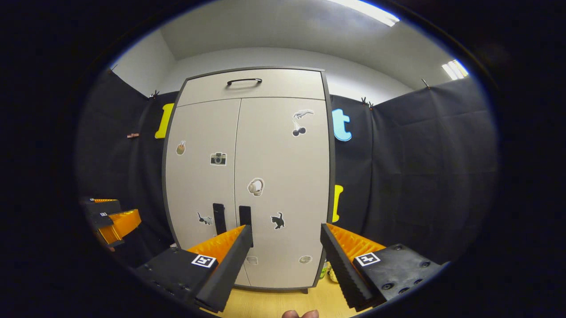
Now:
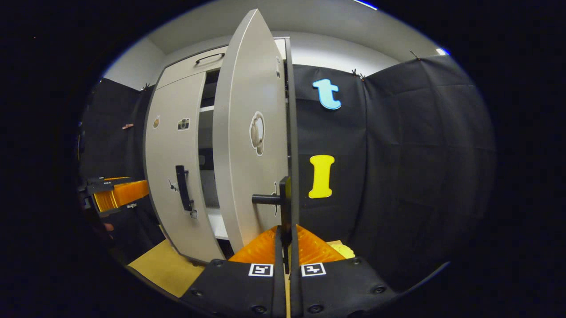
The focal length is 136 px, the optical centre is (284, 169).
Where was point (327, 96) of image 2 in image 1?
[339, 127]
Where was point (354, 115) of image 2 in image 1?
[362, 146]
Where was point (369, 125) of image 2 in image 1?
[374, 155]
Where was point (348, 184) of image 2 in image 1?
[352, 208]
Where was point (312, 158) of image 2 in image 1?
hidden
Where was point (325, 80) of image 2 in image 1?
[338, 110]
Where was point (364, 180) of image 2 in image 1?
[366, 204]
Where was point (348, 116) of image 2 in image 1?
[357, 146]
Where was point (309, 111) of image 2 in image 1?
hidden
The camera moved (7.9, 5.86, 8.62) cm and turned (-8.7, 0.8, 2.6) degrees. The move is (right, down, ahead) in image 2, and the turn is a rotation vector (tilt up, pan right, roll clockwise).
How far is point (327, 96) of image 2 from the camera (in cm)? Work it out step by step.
Same point in image 1: (339, 127)
Lens distortion: too large to triangulate
Depth: about 60.1 cm
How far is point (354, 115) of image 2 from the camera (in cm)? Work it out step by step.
Same point in image 1: (362, 146)
Lens distortion: too large to triangulate
Depth: about 64.3 cm
